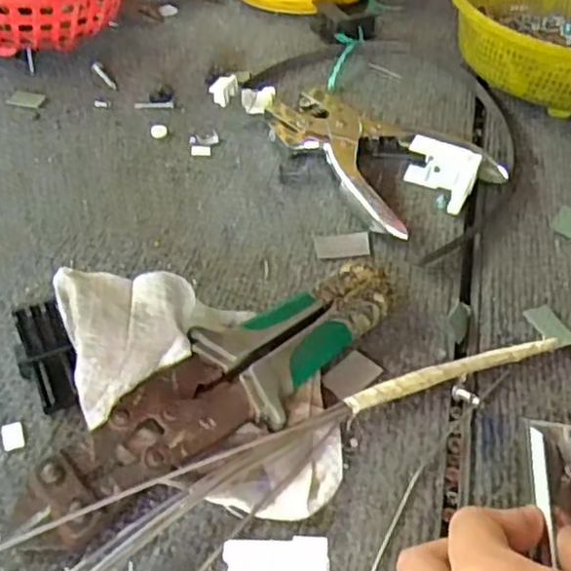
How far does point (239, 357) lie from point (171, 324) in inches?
1.33

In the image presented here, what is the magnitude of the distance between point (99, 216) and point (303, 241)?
4.90 inches

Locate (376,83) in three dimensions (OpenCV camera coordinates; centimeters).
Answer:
(7.1, -15.8, 53.9)

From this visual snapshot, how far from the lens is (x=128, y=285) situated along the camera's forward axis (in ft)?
1.02

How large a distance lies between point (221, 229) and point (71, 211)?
94 millimetres

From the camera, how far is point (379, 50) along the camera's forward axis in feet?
1.88

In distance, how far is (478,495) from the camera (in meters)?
0.29

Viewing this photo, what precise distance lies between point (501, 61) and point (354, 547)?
1.170 feet

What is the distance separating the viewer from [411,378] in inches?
12.52

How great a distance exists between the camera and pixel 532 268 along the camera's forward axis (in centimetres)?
38.9

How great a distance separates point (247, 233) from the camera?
1.329 ft

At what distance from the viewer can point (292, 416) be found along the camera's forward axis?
30.4cm

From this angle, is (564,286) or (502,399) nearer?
(502,399)

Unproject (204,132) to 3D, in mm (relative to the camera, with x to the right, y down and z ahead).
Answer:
(-57, -107, 479)

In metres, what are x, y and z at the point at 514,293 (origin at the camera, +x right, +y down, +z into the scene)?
(0.123, 0.004, 0.373)

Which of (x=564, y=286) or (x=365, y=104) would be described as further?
(x=365, y=104)

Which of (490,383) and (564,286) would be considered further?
(564,286)

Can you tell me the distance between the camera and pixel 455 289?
14.65 inches

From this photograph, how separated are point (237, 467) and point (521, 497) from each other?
0.387 ft

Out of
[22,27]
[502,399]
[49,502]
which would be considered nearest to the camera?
[49,502]

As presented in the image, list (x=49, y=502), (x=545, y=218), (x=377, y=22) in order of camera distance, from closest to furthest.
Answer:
(x=49, y=502) < (x=545, y=218) < (x=377, y=22)

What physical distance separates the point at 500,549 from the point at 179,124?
36.8 cm

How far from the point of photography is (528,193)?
1.439ft
